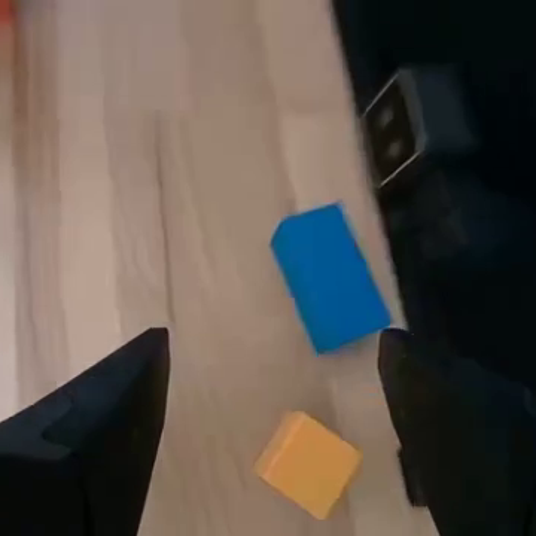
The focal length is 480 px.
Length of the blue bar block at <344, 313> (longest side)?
About 60 millimeters.
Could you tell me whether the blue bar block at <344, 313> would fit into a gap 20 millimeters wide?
No.
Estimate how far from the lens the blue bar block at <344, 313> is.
About 209 millimeters.
